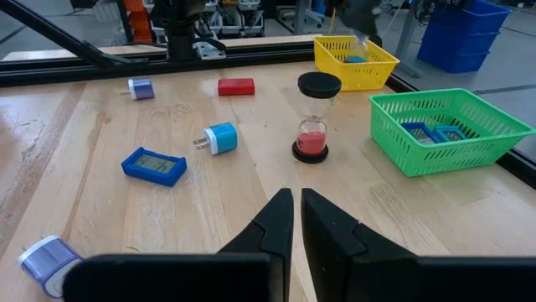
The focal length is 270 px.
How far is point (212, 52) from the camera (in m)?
0.553
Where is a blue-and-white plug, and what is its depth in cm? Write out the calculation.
Location: (219, 137)
Edges: (195, 145), (236, 134)
Size in the image = √((236 - 195)² + (145 - 134)²) = 42 px
True size ≈ 5.3 cm
Distance = focal length · true size / size in the image = 270 · 5.3 / 42 = 34.1 cm
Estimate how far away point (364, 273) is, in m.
0.051
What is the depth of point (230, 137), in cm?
33.3
